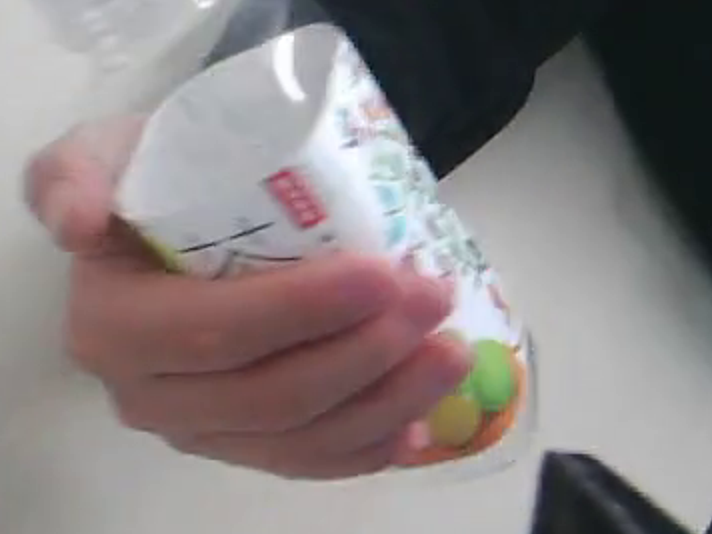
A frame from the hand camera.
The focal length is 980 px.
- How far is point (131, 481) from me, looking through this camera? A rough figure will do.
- ~36 cm.
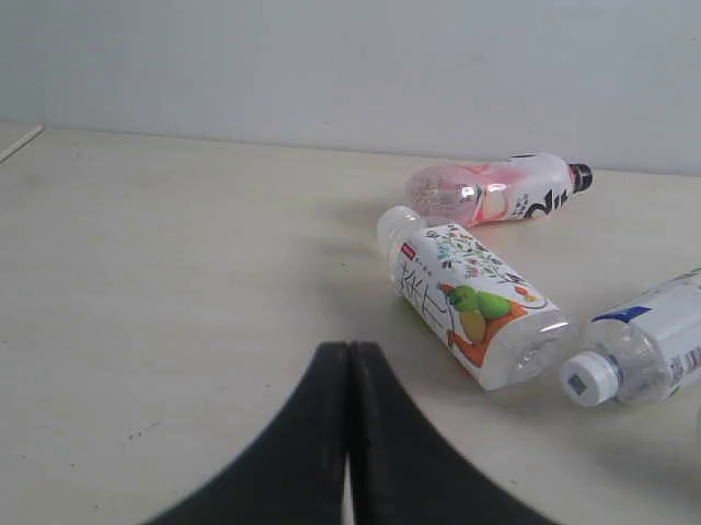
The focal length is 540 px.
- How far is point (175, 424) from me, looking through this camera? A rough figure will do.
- ~32 cm.
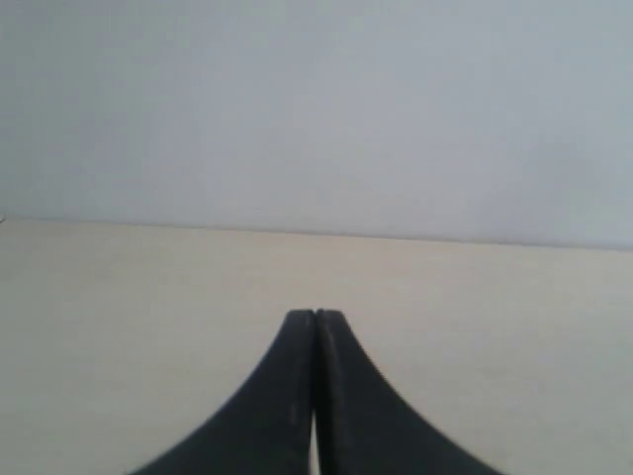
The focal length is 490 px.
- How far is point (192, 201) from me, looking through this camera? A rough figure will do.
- ~70 cm.
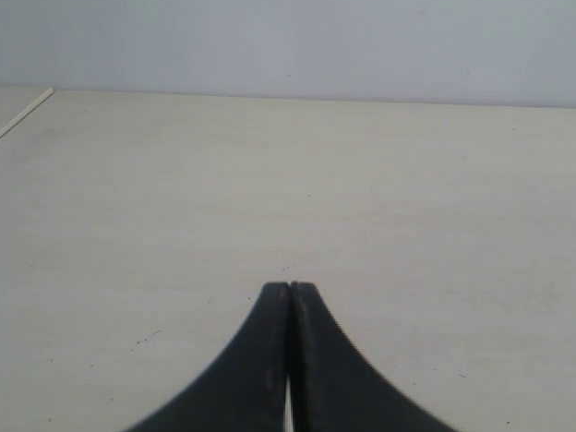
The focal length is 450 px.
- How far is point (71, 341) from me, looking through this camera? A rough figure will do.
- ~33 cm.
